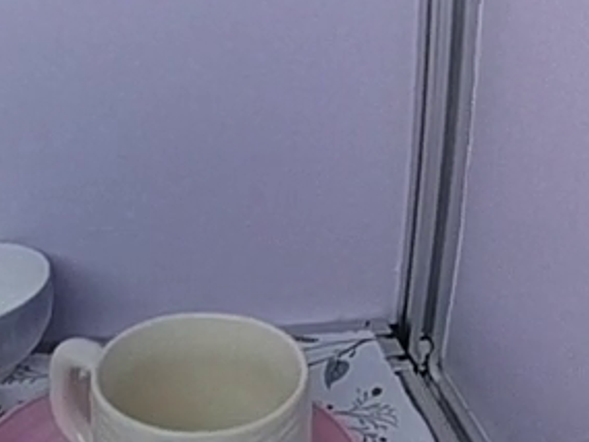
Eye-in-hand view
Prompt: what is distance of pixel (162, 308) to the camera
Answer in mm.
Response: I'd say 493 mm.

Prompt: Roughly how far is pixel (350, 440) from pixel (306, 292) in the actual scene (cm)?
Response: 19.4 cm

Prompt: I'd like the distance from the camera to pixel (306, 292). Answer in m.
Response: Pixel (306, 292) sits about 0.512 m away.

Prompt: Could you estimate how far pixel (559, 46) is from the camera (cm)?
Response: About 34.9 cm from the camera.

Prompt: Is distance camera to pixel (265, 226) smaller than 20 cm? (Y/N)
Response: N

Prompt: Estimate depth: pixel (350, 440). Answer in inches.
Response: Maybe 12.9 in.

